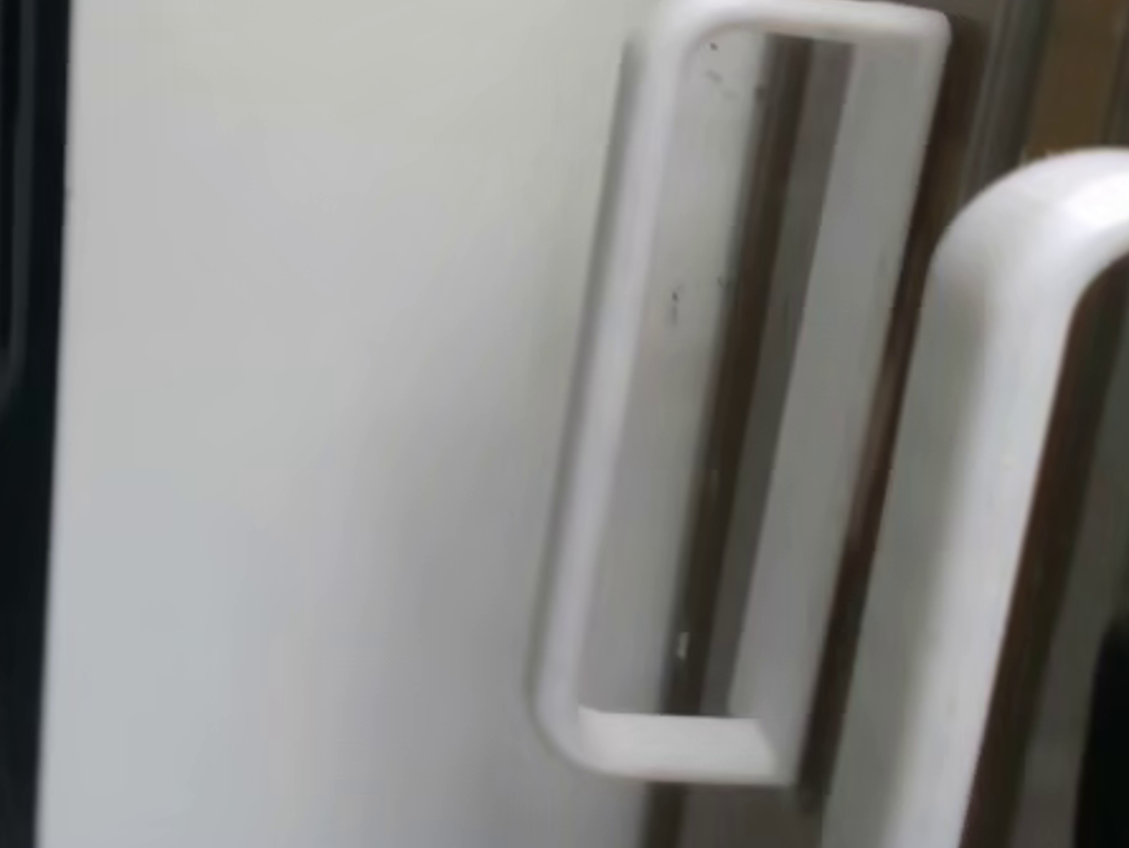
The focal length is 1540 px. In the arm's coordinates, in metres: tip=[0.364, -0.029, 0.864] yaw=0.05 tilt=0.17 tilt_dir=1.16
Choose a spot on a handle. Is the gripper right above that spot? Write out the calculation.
Handle: at (607, 742)
Where the gripper would land: (431, 258)
Gap right in the picture ≈ 0.019 m
Gap up in the picture ≈ -0.052 m
Picture right, in the arm's axes = (cos(yaw), sin(yaw)) = (cos(0.05), sin(0.05)) = (0.999, 0.050)
Picture up, in the arm's axes = (-sin(yaw), cos(yaw)) = (-0.050, 0.999)
Move = gap right * picture right + gap up * picture up = 0.019 * (0.999, 0.050) + (-0.052) * (-0.050, 0.999) = (0.022, -0.051) m
New position = tip + move = (0.364, -0.029) + (0.022, -0.051) = (0.386, -0.080) m
Length of the move = sqrt(0.022^2 + (-0.051)^2) = 0.056 m
Lined up (within 0.02 m)? 0.056 >= 0.02, so no
